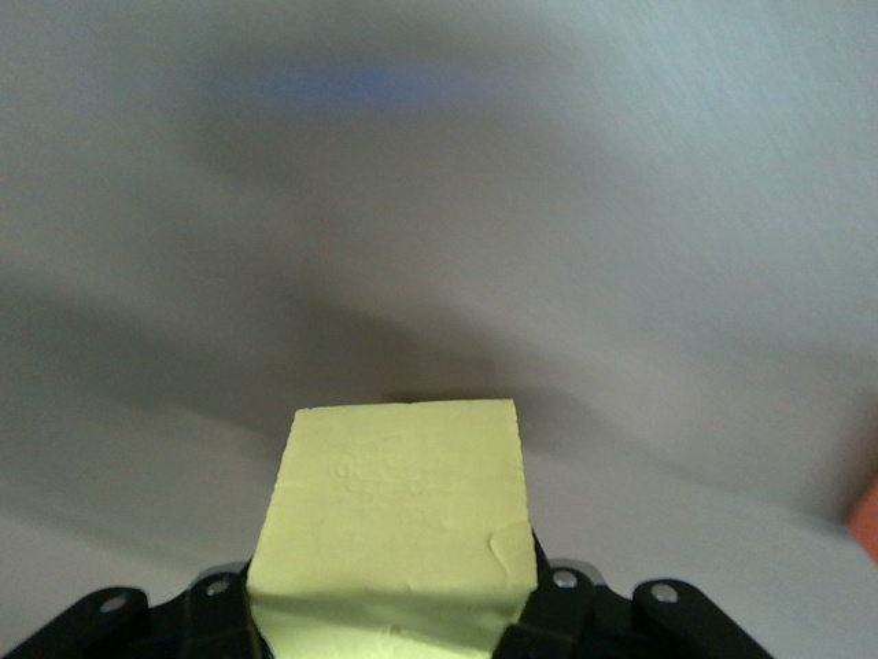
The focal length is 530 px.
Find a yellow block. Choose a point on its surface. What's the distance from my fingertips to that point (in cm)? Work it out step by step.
Where the fingertips would meet: at (407, 525), depth ~ 16.4 cm
Yellow block: at (394, 549), depth ~ 11.6 cm
Ahead = object depth - fingertip depth = 11.6 - 16.4 = -4.8 cm
Right of the fingertips ~ 0.0 cm
Down from the fingertips ~ -1.2 cm
Straight-line distance = sqrt(ahead**2 + right**2 + down**2) = sqrt((-4.8)**2 + 0.0**2 + (-1.2)**2) = 4.9 cm
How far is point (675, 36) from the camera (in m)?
0.13
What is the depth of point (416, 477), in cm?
13.1
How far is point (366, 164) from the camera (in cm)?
14.6
